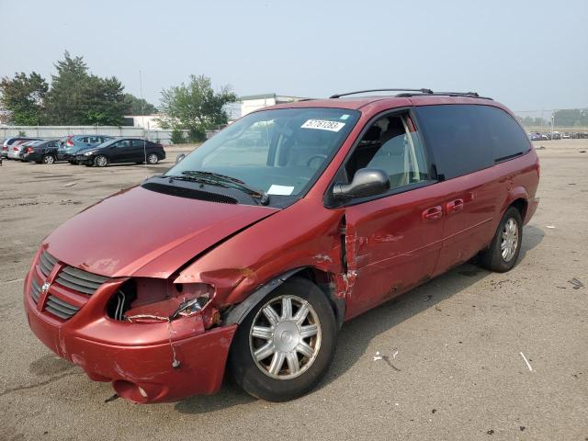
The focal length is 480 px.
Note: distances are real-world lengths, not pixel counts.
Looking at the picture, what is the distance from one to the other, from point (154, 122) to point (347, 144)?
73804 millimetres

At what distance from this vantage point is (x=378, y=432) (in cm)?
253

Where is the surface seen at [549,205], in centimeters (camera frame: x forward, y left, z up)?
(968, -512, 30)

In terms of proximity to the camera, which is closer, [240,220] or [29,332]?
[240,220]

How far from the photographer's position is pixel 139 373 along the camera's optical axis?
233 cm

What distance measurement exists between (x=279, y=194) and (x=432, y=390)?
1.51 m

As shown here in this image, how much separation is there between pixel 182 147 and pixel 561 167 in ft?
138

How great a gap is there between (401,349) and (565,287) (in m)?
2.30

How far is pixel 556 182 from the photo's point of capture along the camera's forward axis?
1373cm

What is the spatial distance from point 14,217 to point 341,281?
27.2 ft

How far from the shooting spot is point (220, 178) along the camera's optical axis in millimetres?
3342

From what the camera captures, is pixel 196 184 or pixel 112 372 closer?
pixel 112 372

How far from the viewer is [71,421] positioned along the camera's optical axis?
2643 mm

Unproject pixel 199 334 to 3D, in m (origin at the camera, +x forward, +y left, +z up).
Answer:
(2.36, 0.46, -0.56)

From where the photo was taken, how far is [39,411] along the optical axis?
2740mm

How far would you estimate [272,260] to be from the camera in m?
2.62

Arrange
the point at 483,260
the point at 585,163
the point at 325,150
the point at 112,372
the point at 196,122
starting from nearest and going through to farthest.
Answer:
the point at 112,372, the point at 325,150, the point at 483,260, the point at 585,163, the point at 196,122

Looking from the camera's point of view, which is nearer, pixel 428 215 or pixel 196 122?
pixel 428 215

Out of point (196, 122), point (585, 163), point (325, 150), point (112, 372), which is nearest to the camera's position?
point (112, 372)

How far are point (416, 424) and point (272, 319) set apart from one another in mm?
956

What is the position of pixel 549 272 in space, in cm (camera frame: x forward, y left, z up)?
(519, -274, -56)

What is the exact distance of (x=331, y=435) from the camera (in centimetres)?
250

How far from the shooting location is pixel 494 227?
4738mm
